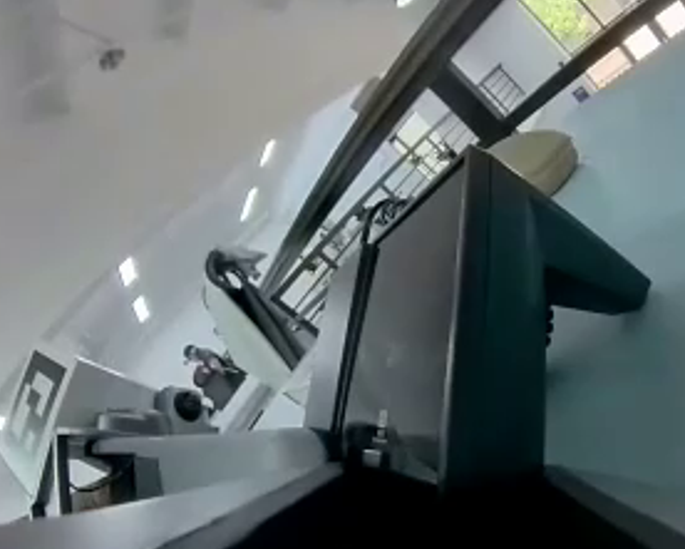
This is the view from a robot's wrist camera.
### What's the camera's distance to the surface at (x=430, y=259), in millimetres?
110

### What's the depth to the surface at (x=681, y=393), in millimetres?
92

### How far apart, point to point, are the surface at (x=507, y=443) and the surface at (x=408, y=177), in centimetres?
639.9

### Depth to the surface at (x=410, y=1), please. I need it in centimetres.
363.1

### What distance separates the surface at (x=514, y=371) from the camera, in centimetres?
9.1

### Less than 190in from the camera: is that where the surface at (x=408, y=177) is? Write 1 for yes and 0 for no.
0

